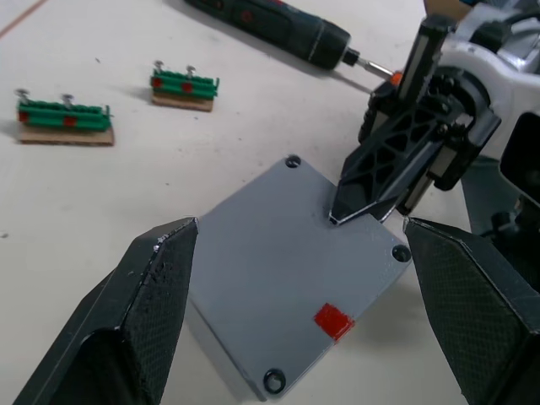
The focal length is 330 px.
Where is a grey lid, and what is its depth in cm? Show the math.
Location: (287, 269)
Endpoints: (215, 207), (320, 309)
Span in the image = sqrt((320 - 215)**2 + (309 - 207)**2) = 146 px
Physical span ~ 5.8 cm
Depth = focal length * physical span / span in the image = 330 * 5.8 / 146 = 13.1 cm
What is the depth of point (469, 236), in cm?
7.7
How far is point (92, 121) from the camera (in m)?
0.200
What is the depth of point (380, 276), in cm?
12.5
